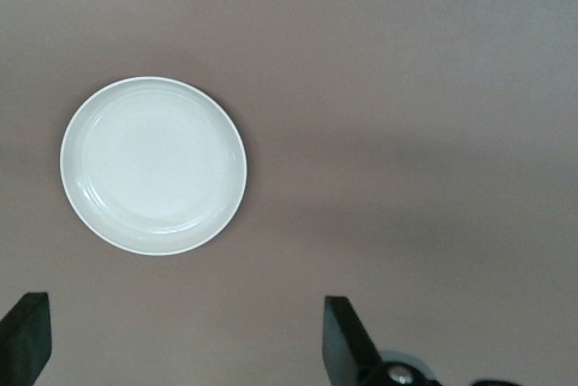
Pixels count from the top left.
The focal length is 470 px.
Distance, please: fingertips to the plate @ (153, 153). In cm, please. Format: JSON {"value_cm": 35.4}
